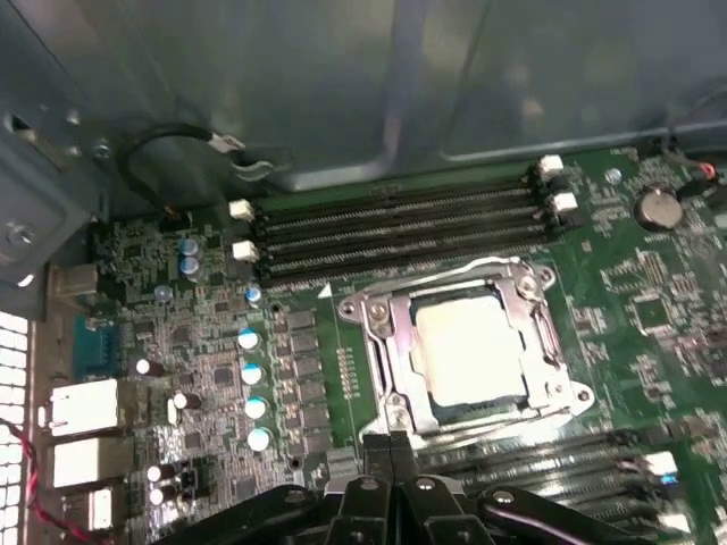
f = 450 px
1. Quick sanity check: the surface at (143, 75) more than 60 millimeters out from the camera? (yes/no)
Yes.
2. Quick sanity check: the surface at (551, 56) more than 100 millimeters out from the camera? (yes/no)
Yes.
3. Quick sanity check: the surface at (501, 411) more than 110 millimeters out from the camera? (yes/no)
Yes.
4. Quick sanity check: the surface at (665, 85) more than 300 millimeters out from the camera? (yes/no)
No.
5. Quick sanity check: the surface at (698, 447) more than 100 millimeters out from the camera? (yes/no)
Yes.
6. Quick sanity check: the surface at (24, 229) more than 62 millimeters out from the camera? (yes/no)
Yes.
